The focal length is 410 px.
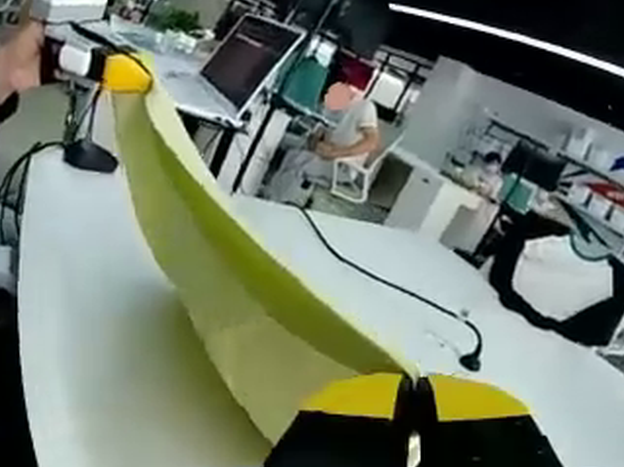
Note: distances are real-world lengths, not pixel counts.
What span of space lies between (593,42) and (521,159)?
1564 millimetres

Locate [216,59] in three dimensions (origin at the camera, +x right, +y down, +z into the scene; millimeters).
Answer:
(-289, -470, 1066)

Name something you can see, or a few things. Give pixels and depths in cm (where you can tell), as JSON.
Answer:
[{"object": "desk", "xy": [108, 364], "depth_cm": 31.3}, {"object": "yellow garment", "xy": [235, 286]}]

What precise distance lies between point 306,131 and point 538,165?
246.4cm

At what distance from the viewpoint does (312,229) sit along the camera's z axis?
87.5 centimetres

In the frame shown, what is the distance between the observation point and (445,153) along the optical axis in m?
5.75

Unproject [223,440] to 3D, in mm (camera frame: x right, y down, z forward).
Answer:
(-81, 169, 305)

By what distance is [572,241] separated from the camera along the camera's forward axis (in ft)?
3.62

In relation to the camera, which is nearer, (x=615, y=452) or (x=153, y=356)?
(x=153, y=356)

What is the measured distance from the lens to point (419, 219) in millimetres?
3677

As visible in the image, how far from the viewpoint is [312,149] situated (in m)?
2.52

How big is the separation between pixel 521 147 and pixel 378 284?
3717mm

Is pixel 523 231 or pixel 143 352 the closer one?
pixel 143 352

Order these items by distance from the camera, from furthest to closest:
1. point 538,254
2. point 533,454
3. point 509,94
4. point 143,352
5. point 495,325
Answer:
point 509,94
point 538,254
point 495,325
point 143,352
point 533,454

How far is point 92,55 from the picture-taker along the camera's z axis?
0.30m

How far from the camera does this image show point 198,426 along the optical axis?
306 millimetres

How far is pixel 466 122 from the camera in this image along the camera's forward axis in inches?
223.05

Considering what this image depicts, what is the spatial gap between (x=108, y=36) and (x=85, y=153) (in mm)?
311
